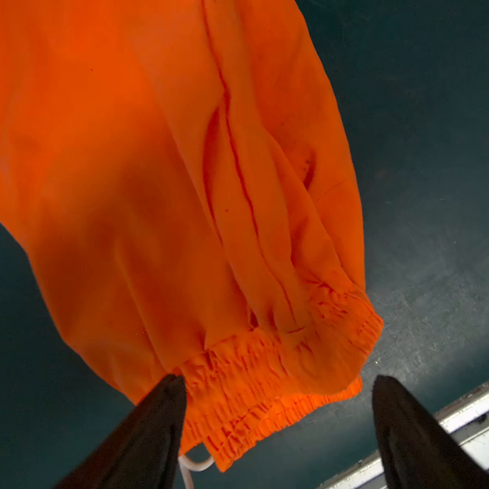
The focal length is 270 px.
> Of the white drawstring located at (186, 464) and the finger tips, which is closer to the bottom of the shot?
the white drawstring located at (186, 464)
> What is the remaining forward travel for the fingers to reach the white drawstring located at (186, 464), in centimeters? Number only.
5.9
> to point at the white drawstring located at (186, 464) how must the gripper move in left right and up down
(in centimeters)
left: 7.6, down: 16.6
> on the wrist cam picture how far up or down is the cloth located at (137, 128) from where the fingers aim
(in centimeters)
up: 6.5
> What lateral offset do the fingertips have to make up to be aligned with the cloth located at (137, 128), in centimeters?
left: 10.8
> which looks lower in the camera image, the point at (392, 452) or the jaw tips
the point at (392, 452)
